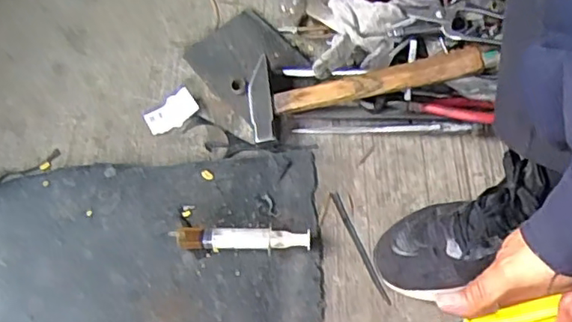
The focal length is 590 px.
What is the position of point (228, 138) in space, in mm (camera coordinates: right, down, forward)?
(-65, -26, 668)

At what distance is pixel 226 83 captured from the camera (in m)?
0.696

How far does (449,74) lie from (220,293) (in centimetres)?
32.5

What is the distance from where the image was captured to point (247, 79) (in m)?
0.683

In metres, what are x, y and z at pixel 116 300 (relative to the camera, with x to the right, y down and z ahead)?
(-0.167, 0.137, 0.576)

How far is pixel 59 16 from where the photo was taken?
738 mm

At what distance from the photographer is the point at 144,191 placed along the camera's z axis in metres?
0.629

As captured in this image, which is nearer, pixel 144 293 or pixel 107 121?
pixel 144 293

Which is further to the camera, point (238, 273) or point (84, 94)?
point (84, 94)

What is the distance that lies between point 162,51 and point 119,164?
0.546ft

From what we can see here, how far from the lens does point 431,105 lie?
65.4 centimetres

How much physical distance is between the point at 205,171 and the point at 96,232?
129 mm

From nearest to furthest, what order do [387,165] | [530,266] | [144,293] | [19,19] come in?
[530,266], [144,293], [387,165], [19,19]

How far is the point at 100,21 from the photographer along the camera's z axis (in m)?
0.733

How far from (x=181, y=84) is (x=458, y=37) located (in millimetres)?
319

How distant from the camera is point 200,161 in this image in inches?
25.51

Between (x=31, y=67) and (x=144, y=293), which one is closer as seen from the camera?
(x=144, y=293)

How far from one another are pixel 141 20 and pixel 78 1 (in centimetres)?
8.6

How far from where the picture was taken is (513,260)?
365 mm

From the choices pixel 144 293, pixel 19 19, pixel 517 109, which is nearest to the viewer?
pixel 517 109

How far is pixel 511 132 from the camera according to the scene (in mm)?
517

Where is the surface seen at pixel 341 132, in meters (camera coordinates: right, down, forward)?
(0.062, -0.033, 0.665)

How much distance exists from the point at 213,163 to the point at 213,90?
0.097 meters
